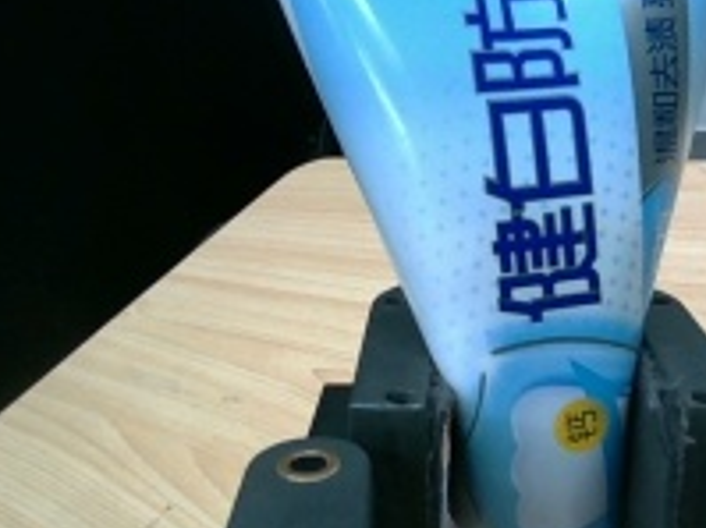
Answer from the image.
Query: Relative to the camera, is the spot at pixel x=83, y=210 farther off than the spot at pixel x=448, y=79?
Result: yes
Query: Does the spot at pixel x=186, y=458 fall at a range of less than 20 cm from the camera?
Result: no
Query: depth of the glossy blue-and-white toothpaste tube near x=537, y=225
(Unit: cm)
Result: 7.7
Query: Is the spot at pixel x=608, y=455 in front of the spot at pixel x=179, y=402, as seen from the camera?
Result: yes
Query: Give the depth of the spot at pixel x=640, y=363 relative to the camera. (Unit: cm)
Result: 8.2
